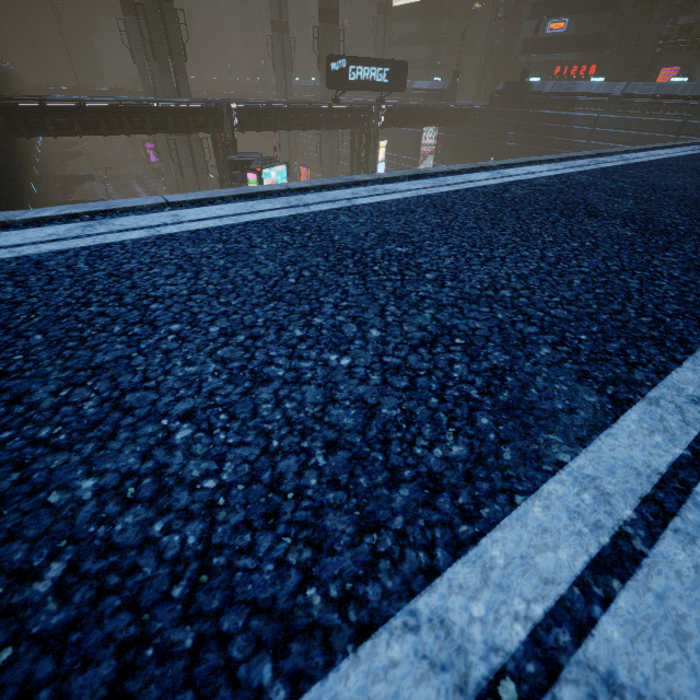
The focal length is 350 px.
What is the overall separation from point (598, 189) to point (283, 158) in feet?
172

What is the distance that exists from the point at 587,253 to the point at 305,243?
2048mm

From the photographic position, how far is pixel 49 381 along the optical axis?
1305 mm

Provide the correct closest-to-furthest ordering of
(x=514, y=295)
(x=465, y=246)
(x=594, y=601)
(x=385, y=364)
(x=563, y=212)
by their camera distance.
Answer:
(x=594, y=601), (x=385, y=364), (x=514, y=295), (x=465, y=246), (x=563, y=212)

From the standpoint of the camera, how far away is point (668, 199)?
3.99 metres

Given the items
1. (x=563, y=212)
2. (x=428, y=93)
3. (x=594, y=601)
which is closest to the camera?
(x=594, y=601)

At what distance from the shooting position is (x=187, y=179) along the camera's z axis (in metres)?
34.7

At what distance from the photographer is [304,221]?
2947 mm

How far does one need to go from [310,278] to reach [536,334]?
1.24m

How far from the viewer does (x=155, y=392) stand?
4.18ft

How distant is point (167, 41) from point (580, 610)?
41.2 metres

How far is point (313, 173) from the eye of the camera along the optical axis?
66438 millimetres

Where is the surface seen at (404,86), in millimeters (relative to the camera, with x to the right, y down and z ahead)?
(4520, -21960, 29219)

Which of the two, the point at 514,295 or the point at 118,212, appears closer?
the point at 514,295

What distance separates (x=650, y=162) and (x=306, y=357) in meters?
8.16

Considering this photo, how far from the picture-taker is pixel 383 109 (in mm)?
31969

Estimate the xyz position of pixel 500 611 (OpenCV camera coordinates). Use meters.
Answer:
(0.33, 0.57, 0.76)

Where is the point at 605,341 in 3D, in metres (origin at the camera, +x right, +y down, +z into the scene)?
(1.18, -0.04, 1.62)

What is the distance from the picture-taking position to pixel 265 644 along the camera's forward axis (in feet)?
2.32

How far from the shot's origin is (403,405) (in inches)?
49.5

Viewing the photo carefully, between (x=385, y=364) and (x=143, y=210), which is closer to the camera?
(x=385, y=364)

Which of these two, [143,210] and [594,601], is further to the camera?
[143,210]

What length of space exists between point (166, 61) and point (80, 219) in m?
37.6
